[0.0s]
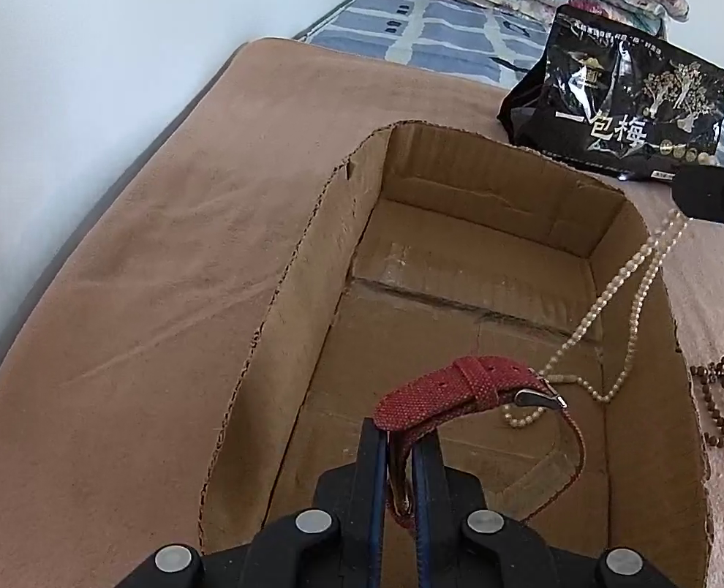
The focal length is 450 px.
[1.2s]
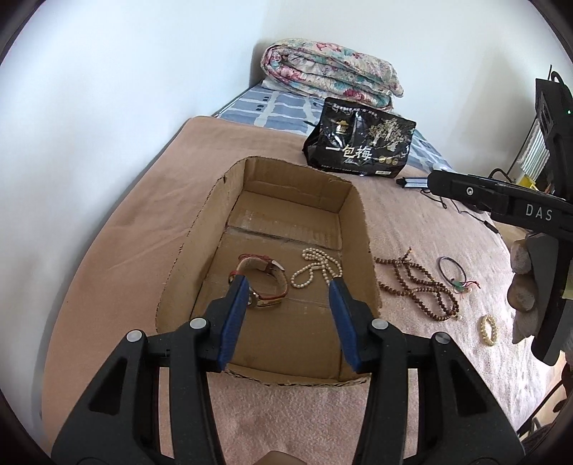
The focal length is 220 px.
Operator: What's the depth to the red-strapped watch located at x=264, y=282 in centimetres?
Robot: ~23.5 centimetres
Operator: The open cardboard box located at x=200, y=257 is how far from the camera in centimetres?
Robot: ~20.8 centimetres
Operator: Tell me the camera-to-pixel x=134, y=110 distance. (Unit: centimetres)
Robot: ~25.6 centimetres
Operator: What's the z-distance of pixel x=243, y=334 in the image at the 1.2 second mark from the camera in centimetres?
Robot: ~18.9 centimetres
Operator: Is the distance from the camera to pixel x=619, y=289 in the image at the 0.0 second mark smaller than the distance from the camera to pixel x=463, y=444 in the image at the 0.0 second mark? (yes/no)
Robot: no
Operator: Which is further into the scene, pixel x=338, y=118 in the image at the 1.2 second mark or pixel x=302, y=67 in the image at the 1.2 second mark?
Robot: pixel x=302, y=67 in the image at the 1.2 second mark
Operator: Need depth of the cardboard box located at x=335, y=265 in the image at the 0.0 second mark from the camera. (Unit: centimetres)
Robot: ~22.9 centimetres
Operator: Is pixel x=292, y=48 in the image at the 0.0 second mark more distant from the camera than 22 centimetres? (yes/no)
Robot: yes
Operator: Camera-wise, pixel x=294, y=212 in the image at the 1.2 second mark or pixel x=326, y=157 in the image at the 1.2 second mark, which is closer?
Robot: pixel x=294, y=212 in the image at the 1.2 second mark
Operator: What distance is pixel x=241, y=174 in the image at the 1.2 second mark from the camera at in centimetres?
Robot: ~30.8 centimetres
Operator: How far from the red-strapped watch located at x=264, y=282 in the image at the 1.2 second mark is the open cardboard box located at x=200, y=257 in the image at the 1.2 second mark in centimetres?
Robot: ~7.4 centimetres
